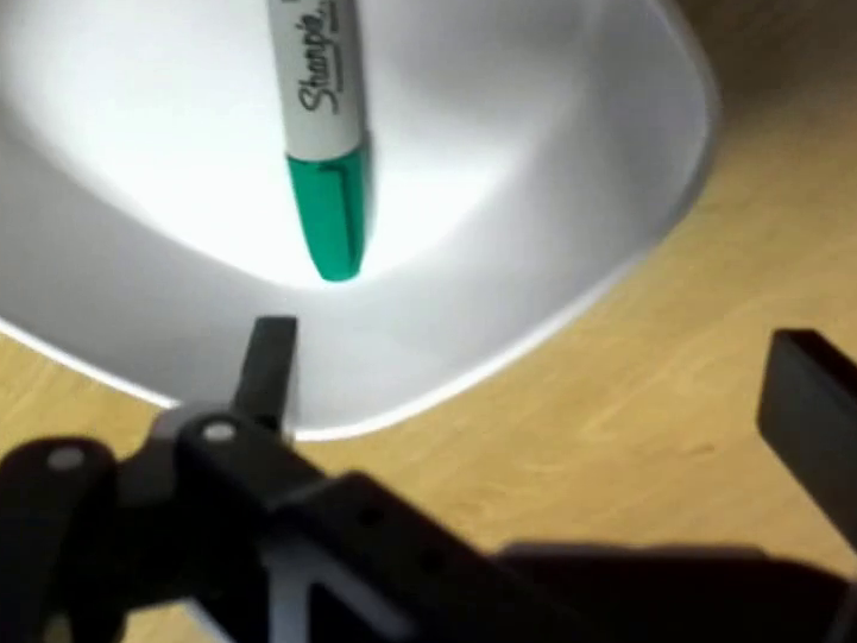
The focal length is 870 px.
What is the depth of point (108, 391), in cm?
34.5
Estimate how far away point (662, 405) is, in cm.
35.4
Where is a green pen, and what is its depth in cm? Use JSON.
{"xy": [321, 67], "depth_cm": 23.3}
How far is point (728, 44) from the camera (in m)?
0.242
